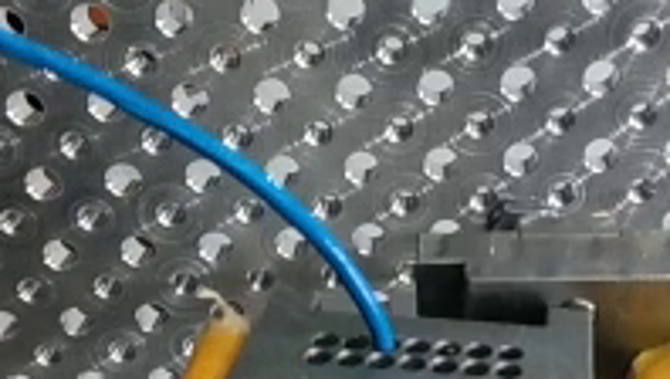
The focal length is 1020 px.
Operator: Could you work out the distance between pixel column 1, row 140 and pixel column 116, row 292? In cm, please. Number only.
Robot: 4.9
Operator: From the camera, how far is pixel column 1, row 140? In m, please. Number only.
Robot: 0.265
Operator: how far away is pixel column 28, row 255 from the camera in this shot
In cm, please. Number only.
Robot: 27.8
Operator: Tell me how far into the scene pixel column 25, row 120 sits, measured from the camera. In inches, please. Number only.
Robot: 10.4
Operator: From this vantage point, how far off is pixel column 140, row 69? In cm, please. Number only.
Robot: 25.5
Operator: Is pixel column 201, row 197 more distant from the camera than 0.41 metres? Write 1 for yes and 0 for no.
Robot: 0
